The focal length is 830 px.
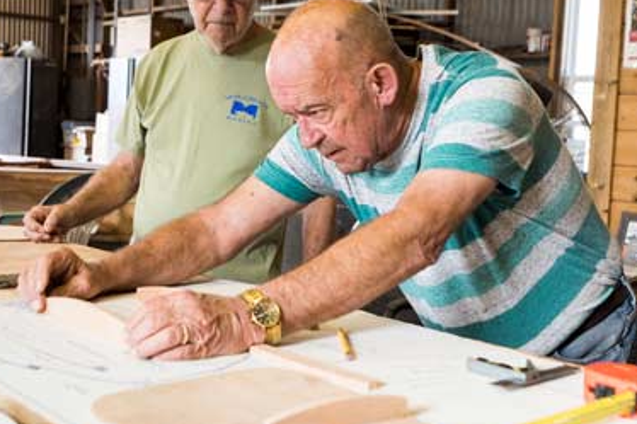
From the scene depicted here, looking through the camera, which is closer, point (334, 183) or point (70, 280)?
point (70, 280)

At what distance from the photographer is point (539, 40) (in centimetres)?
808

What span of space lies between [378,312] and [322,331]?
83 centimetres

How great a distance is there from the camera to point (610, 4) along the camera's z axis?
3.31 metres

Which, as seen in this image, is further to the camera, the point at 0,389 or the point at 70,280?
the point at 70,280

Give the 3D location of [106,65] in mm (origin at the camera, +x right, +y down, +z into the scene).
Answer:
(-3264, -2253, 12379)

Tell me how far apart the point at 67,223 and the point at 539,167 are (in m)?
1.27

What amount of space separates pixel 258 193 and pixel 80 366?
0.79 m

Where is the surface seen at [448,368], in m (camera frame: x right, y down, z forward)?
(0.16, 0.20, 1.10)

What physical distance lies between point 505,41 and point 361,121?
24.2 feet

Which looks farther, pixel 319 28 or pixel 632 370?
pixel 319 28

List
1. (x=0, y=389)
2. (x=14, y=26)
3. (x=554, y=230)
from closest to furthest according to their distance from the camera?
(x=0, y=389)
(x=554, y=230)
(x=14, y=26)

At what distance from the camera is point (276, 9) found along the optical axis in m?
8.74

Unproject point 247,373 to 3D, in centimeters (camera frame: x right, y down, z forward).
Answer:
(-9, 19, 101)

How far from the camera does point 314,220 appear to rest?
2.37m

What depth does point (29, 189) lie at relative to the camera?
4383mm

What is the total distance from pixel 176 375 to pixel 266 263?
116 centimetres

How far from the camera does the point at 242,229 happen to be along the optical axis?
69.1 inches

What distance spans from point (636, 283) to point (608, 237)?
1.40 metres

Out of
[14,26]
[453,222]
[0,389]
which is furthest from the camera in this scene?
[14,26]

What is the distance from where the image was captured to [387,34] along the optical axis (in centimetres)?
155

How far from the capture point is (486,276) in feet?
5.22

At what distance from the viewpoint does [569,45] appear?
7894 mm
